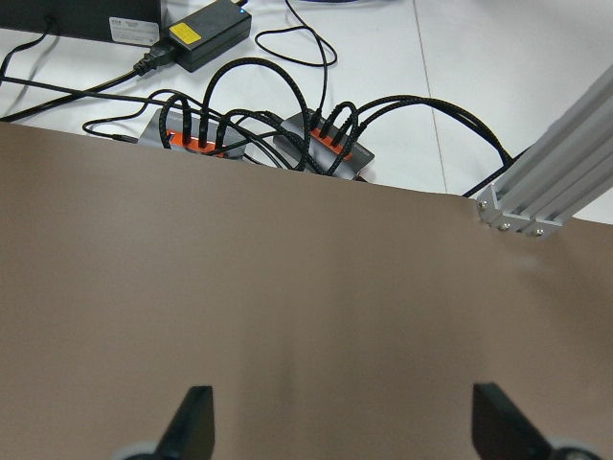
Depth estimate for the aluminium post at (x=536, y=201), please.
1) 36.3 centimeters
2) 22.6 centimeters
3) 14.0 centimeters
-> 1)
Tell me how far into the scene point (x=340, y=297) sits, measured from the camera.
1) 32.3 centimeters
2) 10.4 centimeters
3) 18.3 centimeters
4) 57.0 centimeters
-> 1)
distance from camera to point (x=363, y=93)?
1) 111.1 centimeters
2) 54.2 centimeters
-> 2)
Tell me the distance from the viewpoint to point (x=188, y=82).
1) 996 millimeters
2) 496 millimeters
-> 2)
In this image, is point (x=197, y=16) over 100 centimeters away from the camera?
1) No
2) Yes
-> 1)
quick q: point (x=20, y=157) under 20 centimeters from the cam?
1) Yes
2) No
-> 2)
